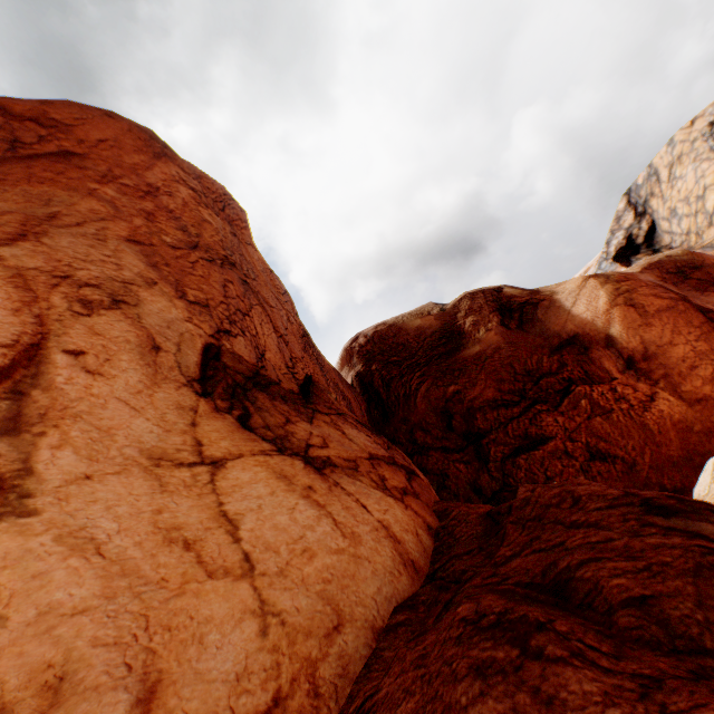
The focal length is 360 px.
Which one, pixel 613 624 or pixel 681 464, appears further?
pixel 681 464

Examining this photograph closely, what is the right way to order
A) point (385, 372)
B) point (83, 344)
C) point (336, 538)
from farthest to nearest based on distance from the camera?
point (385, 372) > point (83, 344) > point (336, 538)

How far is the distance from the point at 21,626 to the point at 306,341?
1116cm

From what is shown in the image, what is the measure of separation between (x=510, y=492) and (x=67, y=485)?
1407 cm

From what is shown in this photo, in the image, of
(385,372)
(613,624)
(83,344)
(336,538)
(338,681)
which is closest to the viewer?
(613,624)

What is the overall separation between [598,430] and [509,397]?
10.8 ft

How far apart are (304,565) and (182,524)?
145 cm

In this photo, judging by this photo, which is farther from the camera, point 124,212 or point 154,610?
point 124,212

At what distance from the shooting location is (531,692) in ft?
6.65

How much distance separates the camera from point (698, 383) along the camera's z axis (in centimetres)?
1269

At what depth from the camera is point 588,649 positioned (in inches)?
84.1

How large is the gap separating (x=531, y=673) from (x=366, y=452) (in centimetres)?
517

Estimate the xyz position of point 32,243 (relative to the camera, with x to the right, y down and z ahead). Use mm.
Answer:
(-5213, -1821, 5742)

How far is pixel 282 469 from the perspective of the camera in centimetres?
536

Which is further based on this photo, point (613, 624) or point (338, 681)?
point (338, 681)

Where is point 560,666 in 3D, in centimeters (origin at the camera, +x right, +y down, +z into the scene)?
(118, 179, 206)

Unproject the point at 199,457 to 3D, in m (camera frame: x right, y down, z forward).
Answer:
(-2.14, 1.37, 4.85)

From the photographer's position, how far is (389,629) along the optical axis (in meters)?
4.01

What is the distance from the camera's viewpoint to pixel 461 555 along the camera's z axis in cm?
494

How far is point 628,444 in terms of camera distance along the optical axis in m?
13.1

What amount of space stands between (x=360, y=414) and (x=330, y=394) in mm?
2487

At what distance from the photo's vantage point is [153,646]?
2.99m

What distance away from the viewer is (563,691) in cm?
196
